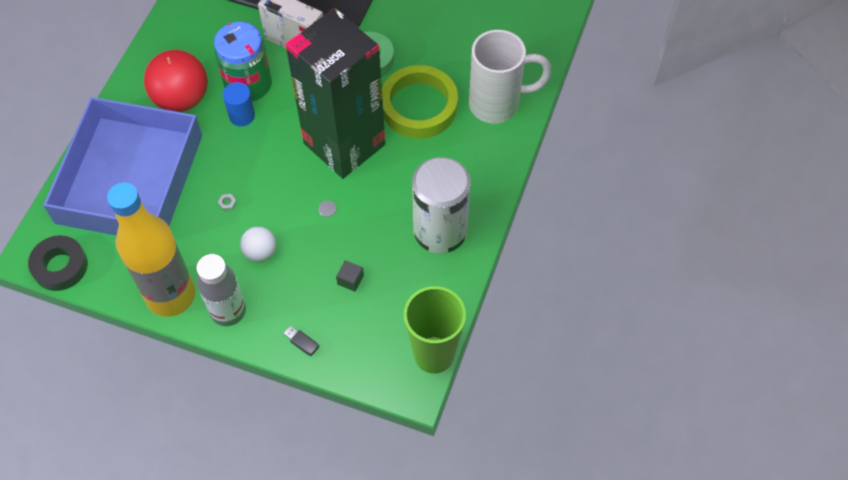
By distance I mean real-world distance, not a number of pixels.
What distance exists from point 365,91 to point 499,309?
1.003m

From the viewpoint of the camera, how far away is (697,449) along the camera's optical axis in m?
2.046

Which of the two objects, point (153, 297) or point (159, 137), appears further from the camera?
point (159, 137)

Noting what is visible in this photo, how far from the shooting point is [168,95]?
136.1cm

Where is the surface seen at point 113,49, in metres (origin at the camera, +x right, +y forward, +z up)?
(-0.718, 2.499, 0.440)

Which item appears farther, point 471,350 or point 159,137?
point 471,350

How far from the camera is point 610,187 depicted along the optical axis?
2320mm

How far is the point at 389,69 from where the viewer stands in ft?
4.738

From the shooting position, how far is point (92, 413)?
208.3 cm

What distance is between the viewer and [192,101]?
1379mm

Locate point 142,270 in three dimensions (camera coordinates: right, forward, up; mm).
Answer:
(-305, 1170, -33)

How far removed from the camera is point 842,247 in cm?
224.9

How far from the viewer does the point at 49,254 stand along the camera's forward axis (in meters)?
1.305

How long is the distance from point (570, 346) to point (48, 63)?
4.425 feet

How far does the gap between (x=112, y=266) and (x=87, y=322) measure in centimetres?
92.4

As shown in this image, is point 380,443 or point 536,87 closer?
point 536,87

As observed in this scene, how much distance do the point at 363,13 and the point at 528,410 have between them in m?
0.923
